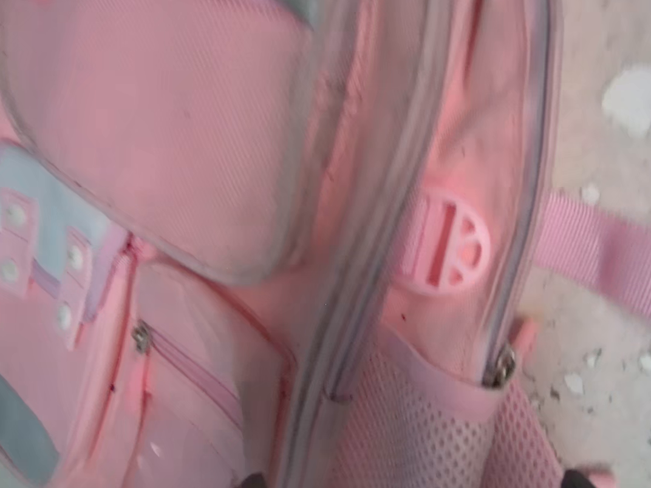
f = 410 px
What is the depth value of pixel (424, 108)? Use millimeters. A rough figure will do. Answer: approx. 112 mm
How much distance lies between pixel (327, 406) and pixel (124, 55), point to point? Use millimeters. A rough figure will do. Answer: approx. 152 mm
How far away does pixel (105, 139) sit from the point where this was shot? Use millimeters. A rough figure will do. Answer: approx. 199 mm
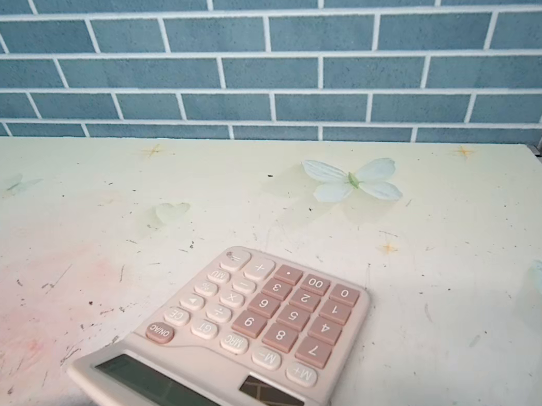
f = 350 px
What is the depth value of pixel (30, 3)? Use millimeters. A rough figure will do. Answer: approx. 463 mm
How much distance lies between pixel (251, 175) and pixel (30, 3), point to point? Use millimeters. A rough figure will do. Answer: approx. 333 mm
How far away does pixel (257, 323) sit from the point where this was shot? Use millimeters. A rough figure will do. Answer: approx. 210 mm
